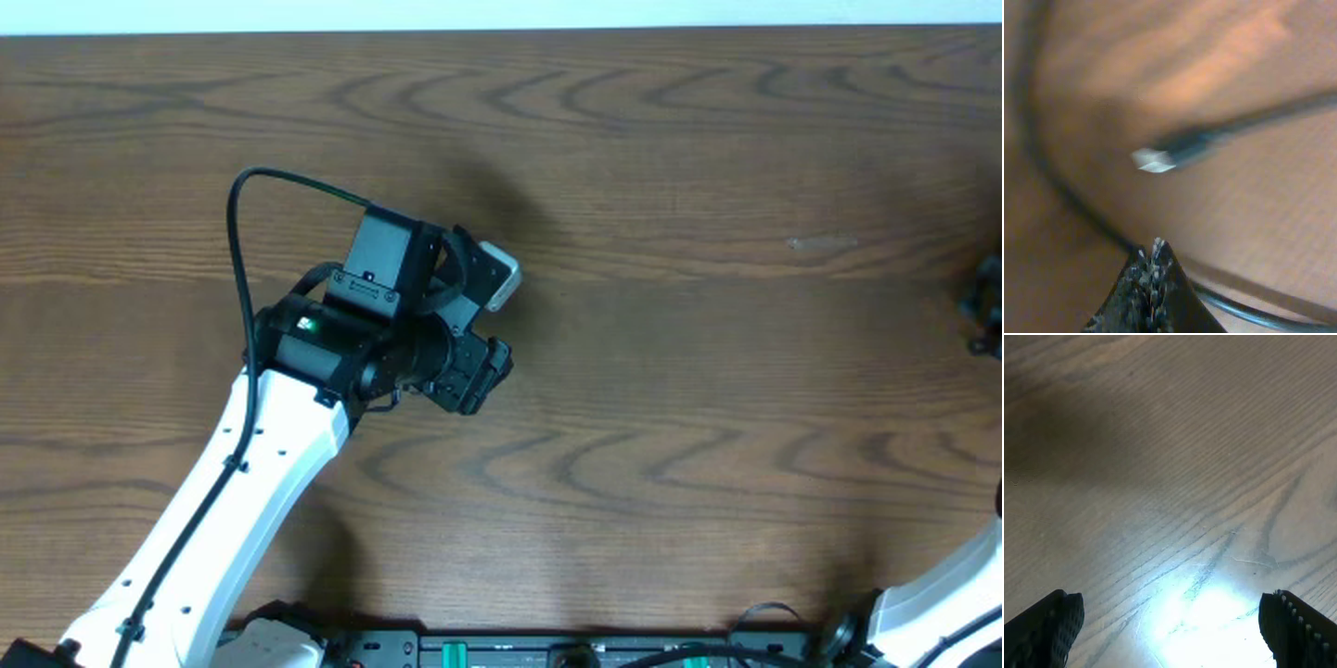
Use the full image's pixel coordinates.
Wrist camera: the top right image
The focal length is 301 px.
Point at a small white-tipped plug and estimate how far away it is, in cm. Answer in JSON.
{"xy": [1154, 159], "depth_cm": 12.1}
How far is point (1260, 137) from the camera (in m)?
0.132
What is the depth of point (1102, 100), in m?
0.124
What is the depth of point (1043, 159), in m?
0.115
